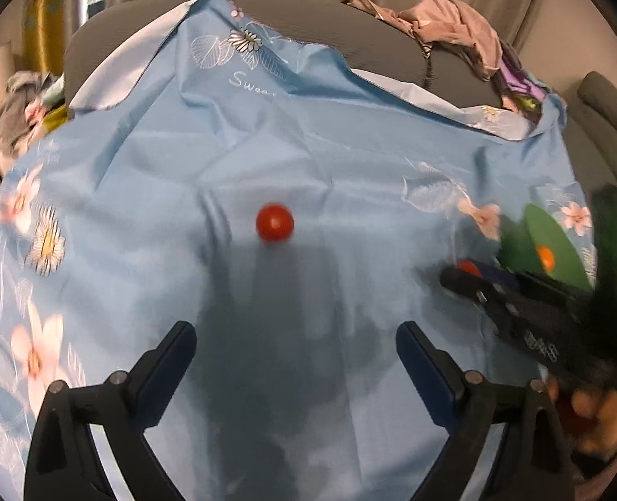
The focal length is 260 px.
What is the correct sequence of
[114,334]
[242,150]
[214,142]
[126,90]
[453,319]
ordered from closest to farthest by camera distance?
[114,334] < [453,319] < [242,150] < [214,142] < [126,90]

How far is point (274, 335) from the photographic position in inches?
6.66

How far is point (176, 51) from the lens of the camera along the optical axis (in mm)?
270

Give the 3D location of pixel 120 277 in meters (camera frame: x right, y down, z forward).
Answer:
(-0.136, 0.019, 0.148)

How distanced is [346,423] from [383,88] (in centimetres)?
51.6

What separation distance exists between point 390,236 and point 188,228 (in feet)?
0.59

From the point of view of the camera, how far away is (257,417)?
13.4cm

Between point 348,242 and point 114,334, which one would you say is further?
point 348,242

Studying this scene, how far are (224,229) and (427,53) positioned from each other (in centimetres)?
57.6

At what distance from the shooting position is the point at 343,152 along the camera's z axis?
0.966 ft

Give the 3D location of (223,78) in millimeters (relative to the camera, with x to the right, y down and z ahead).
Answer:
(-135, -277, 328)

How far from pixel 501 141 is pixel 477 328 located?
527 mm

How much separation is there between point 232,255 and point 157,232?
0.06 metres

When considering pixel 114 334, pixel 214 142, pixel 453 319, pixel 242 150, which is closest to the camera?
pixel 114 334

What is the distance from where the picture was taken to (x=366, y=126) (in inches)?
14.36

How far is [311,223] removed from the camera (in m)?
0.23

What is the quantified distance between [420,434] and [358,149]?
0.32 meters

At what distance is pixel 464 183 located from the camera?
0.34m

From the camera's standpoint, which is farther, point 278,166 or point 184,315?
point 278,166

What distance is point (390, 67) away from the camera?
402 mm

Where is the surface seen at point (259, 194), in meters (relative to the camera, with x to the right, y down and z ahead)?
(-0.040, -0.046, 0.206)

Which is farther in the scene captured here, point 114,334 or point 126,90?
point 126,90

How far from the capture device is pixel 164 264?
14.8 centimetres
